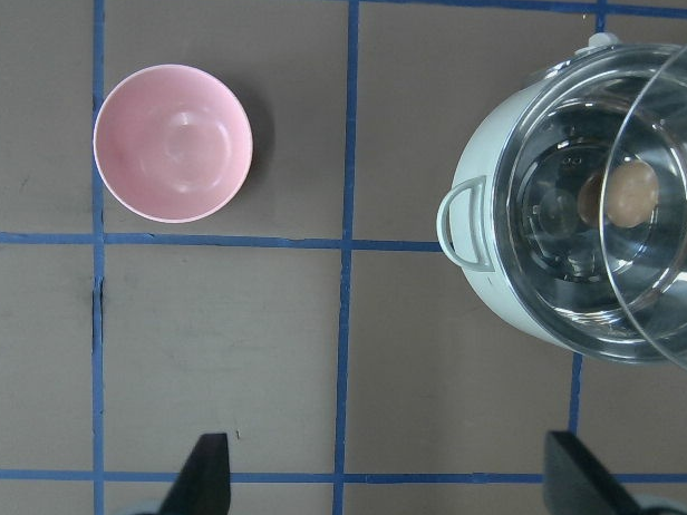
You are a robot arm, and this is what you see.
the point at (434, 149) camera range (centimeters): 51
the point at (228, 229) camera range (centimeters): 50
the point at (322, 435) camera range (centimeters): 52
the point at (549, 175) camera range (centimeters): 47
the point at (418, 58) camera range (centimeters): 50
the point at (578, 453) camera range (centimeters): 13
